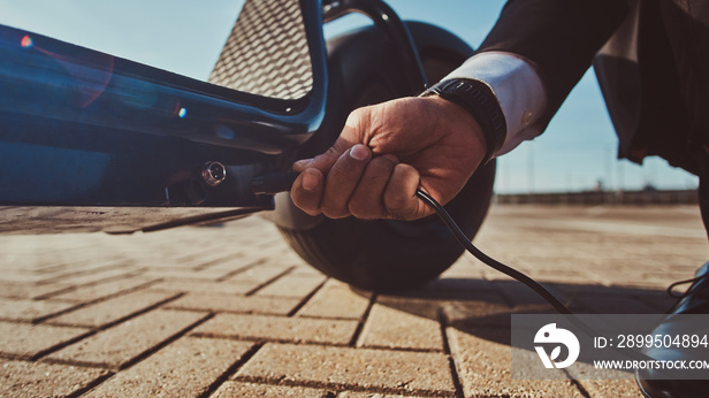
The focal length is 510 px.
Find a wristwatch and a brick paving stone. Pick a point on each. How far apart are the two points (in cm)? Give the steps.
Wristwatch: pixel (475, 107), depth ~ 42.5 cm
Brick paving stone: pixel (350, 368), depth ~ 44.9 cm
Difference in the image plane ~ 24.9 cm
Depth difference = 44.9 - 42.5 = 2.4 cm
Straight-line distance = sqrt(difference in the image plane**2 + depth difference**2) = sqrt(24.9**2 + 2.4**2) = 25.0 cm
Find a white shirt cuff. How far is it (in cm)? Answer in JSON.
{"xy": [510, 92], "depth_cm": 44.7}
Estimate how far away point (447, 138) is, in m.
0.422
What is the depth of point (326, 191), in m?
0.398
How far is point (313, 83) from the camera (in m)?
0.563
